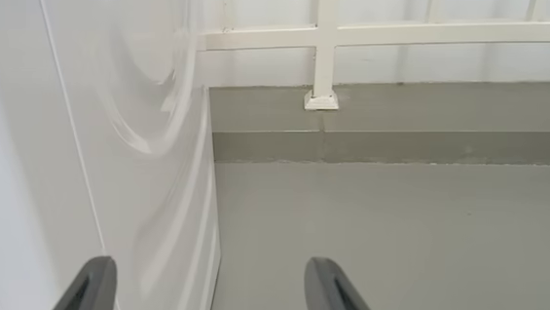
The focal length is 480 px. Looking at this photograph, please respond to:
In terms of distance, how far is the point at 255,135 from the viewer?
93.2cm

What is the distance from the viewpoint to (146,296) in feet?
1.039

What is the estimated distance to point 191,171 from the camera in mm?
467

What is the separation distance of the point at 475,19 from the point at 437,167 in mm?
316

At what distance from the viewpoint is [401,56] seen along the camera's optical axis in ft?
3.650

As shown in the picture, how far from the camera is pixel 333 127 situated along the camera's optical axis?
37.73 inches

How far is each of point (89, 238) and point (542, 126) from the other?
966mm

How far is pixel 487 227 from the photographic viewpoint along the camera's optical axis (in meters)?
0.820

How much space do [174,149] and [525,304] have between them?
0.540 m

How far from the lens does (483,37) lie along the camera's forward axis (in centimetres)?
96.2

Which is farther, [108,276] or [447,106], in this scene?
[447,106]

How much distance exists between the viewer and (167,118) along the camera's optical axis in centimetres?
36.9

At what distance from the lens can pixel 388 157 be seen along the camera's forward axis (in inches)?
38.16

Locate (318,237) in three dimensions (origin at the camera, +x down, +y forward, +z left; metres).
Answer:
(0.132, 0.777, -0.064)

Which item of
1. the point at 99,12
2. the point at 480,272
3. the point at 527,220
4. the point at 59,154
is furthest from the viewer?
the point at 527,220

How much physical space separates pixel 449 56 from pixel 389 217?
458mm

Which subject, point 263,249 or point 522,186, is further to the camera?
point 522,186

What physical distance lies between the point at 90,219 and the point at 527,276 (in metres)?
0.683

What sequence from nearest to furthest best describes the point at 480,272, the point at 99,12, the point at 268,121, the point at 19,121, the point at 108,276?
the point at 108,276, the point at 19,121, the point at 99,12, the point at 480,272, the point at 268,121

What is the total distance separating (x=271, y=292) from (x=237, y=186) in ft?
0.876

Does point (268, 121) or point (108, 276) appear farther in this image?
point (268, 121)

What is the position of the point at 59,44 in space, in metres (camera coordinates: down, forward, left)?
(-0.047, 0.189, 0.090)

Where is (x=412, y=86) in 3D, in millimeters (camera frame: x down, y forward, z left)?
(-148, 1123, -289)
